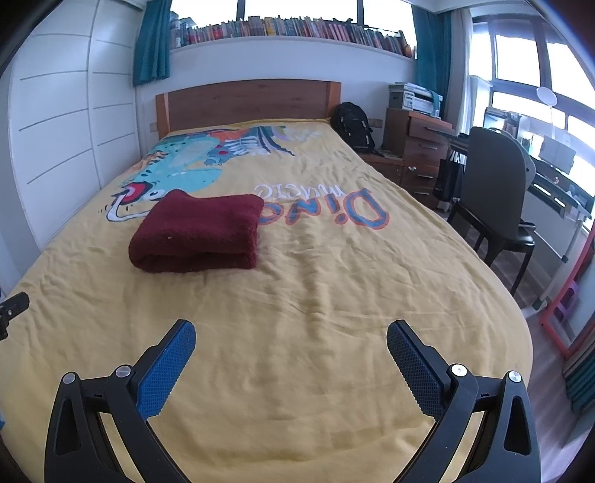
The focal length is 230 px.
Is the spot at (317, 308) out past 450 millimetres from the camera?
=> No.
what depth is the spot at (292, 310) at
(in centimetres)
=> The depth is 32 centimetres.
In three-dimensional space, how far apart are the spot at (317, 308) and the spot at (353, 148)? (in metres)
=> Roughly 1.56 metres.
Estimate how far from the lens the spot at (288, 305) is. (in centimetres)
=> 33 centimetres or so.
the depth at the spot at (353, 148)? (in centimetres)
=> Depth: 155 centimetres.
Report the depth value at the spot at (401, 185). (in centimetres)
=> Somewhere near 168 centimetres.
